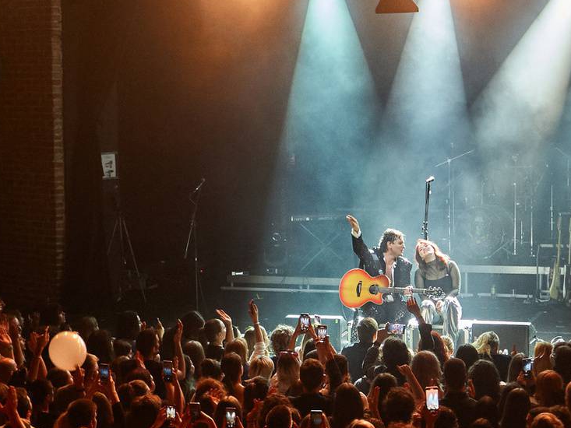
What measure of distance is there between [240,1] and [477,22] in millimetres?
3119

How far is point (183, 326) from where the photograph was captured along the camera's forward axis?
1028cm

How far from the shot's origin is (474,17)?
17663 mm

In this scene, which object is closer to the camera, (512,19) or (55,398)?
(55,398)

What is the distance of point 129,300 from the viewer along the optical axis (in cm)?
1473

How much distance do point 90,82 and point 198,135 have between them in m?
3.33

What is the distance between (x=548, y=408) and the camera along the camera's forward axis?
7.09 meters

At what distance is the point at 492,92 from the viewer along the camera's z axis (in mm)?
17754

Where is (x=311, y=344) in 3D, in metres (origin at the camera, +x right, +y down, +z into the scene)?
(0.18, 0.89, 9.20)

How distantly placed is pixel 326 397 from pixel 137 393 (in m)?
1.07

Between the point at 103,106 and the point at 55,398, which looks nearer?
the point at 55,398

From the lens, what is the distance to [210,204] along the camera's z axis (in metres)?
18.0

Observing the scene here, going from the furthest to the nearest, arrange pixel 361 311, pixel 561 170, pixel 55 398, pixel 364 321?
1. pixel 561 170
2. pixel 361 311
3. pixel 364 321
4. pixel 55 398

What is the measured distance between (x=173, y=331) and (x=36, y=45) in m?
5.96

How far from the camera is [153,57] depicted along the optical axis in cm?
1799

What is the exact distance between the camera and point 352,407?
276 inches

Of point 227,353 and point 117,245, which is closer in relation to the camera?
point 227,353

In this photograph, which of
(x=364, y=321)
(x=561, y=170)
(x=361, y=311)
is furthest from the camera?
(x=561, y=170)

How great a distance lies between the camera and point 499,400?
7.83 meters

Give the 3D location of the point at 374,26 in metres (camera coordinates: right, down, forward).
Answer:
(1.18, -2.49, 18.01)

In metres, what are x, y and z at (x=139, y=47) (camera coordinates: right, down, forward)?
(-1.81, -2.07, 17.10)

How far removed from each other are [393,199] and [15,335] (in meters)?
8.62

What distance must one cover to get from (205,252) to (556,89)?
5.04m
